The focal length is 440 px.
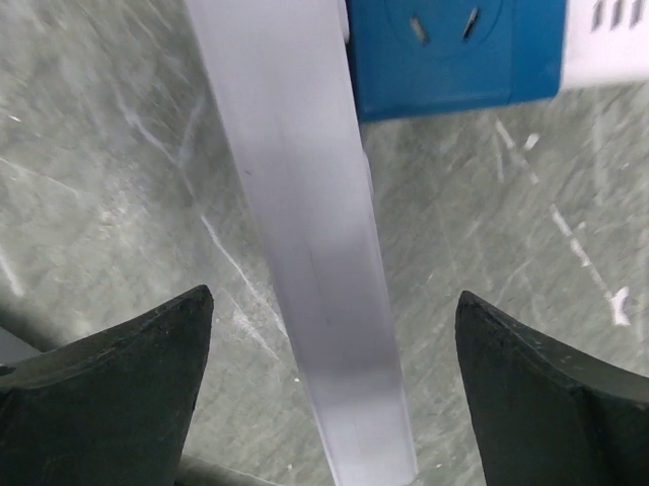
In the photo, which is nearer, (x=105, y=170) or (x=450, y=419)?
(x=105, y=170)

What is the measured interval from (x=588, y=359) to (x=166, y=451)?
0.339ft

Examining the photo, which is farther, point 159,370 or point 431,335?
point 431,335

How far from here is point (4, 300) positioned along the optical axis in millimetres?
181

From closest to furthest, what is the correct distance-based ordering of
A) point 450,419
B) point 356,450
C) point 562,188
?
point 356,450 < point 562,188 < point 450,419

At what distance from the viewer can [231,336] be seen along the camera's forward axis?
208mm

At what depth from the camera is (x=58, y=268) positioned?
18.0cm

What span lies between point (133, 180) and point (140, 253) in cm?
3.1

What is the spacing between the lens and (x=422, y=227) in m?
0.206

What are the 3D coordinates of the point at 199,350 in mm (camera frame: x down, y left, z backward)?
(33, 38, -137)

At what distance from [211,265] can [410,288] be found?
96 millimetres

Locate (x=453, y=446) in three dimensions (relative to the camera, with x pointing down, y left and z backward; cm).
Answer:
(13.0, -8.3, -27.3)

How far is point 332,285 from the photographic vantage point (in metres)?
0.116

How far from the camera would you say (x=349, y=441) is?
14.0cm

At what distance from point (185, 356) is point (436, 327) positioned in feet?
0.479

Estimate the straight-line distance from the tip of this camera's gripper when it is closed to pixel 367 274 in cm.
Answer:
3.5

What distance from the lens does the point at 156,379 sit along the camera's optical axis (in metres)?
0.108

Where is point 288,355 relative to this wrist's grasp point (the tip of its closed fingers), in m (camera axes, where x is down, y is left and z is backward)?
(0.038, 0.021, -0.070)

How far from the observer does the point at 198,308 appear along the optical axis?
0.445 ft

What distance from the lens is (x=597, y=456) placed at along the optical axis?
0.059 m

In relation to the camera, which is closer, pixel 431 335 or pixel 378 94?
pixel 378 94

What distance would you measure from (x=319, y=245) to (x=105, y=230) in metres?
0.109

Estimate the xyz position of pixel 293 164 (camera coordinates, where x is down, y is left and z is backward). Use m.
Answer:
(-0.018, 0.007, -0.102)

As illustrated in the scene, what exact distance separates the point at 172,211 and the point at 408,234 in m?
0.104

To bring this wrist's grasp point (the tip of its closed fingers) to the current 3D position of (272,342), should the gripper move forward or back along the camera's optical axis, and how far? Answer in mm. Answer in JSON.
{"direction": "forward", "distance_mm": 65}

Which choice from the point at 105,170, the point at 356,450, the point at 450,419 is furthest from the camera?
the point at 450,419

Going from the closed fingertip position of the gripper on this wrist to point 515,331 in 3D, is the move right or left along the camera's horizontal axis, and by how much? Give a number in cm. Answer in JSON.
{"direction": "right", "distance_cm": 4.2}
